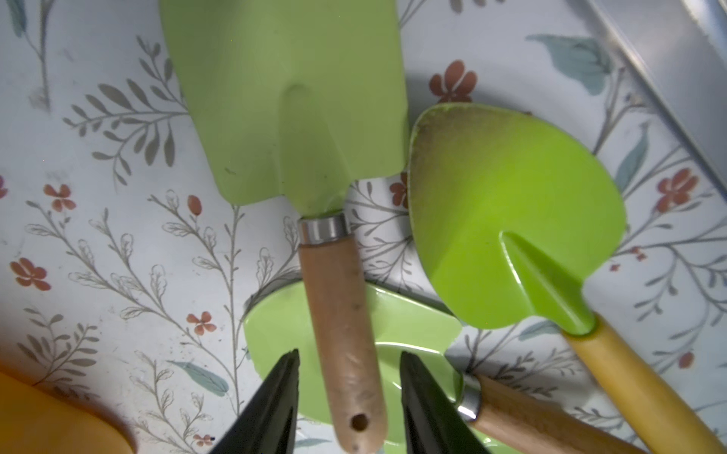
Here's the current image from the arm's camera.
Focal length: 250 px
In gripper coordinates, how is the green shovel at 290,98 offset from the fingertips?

left 2.1 cm, up 8.4 cm, forward 3.1 cm

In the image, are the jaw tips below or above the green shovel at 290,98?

below

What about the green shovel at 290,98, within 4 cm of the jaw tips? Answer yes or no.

no

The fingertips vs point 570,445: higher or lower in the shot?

higher

